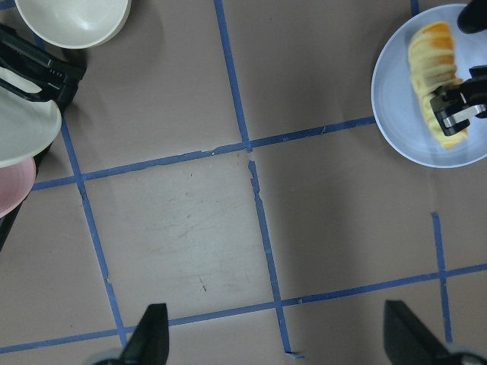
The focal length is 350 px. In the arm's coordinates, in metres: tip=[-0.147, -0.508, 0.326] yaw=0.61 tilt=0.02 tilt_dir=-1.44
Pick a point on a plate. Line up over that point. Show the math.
Plate: pixel (395, 113)
Going straight down, the gripper lands at: (258, 192)
Error right in the picture: about 0.182 m
Error up in the picture: about 0.105 m
Picture right, in the arm's axes = (cos(yaw), sin(yaw)) = (cos(0.61), sin(0.61)) = (0.820, 0.573)
Picture up, in the arm's axes = (-sin(yaw), cos(yaw)) = (-0.573, 0.820)
Move = error right * picture right + error up * picture up = 0.182 * (0.820, 0.573) + 0.105 * (-0.573, 0.820) = (0.089, 0.190) m
Goal = tip + move = (-0.147, -0.508) + (0.089, 0.190) = (-0.058, -0.318) m
Distance to move = sqrt(0.089^2 + 0.190^2) = 0.210 m
Lined up before moving (within 0.02 m)? 0.210 >= 0.02, so no
